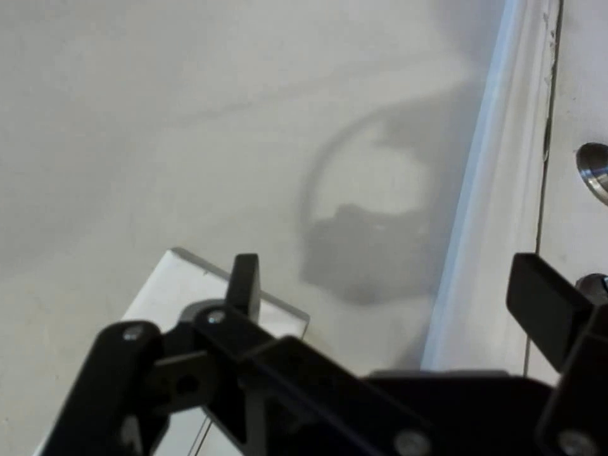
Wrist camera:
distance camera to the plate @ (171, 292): 222mm
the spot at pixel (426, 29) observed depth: 414mm
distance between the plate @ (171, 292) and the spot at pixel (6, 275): 70mm
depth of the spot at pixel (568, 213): 377mm
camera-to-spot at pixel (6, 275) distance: 204mm
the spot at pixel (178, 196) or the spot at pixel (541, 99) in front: The spot at pixel (178, 196)
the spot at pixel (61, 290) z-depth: 208mm
